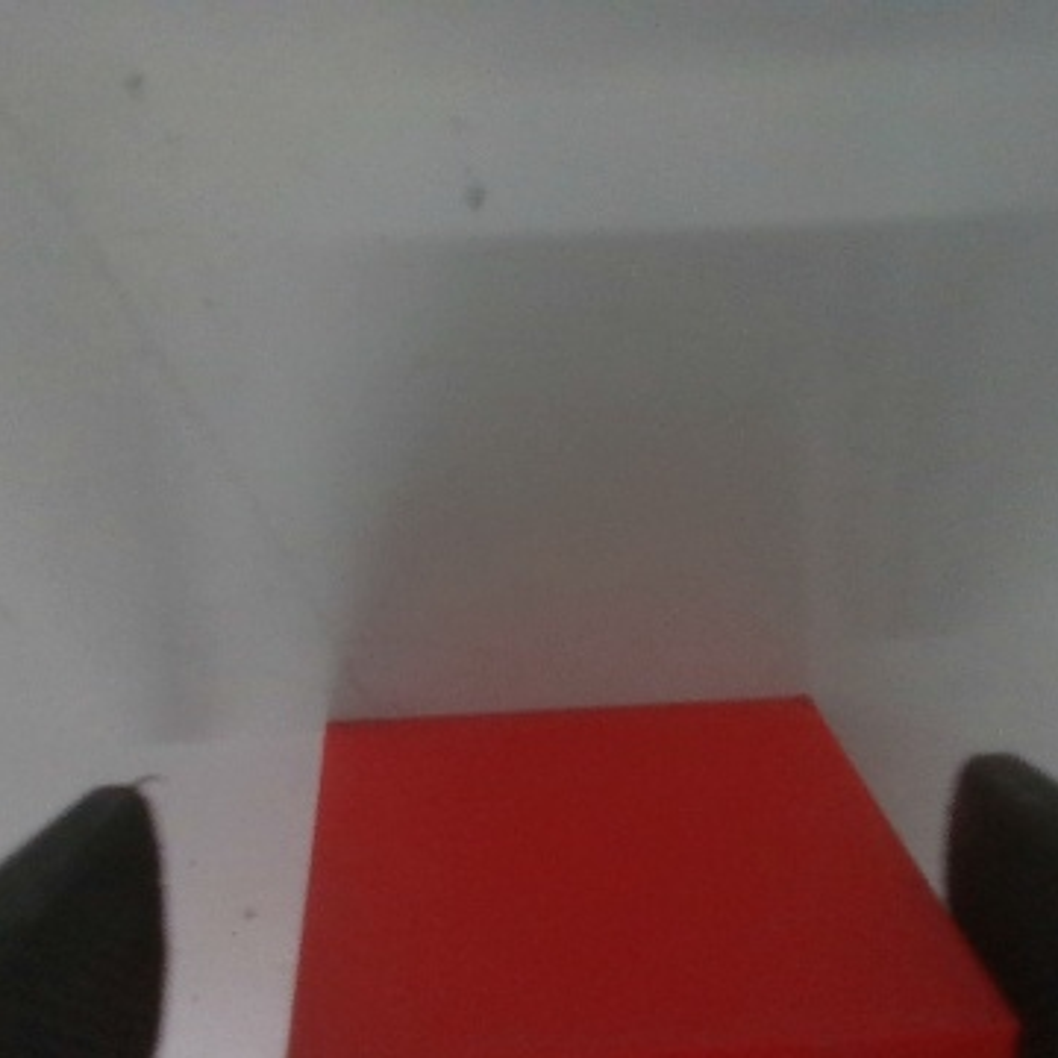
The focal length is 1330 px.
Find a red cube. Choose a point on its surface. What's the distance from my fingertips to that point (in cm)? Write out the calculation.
Where the fingertips would meet: at (557, 876), depth: about 11.9 cm
Red cube: at (633, 886), depth: about 11.4 cm
Ahead = object depth - fingertip depth = 11.4 - 11.9 = -0.5 cm
Right of the fingertips: about 0.6 cm
Down from the fingertips: about -0.1 cm
Total distance = sqrt(ahead^2 + right^2 + down^2) = sqrt((-0.5)^2 + 0.6^2 + (-0.1)^2) = 0.8 cm
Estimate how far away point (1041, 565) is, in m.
0.14
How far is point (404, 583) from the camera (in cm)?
13.5
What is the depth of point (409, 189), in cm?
12.3
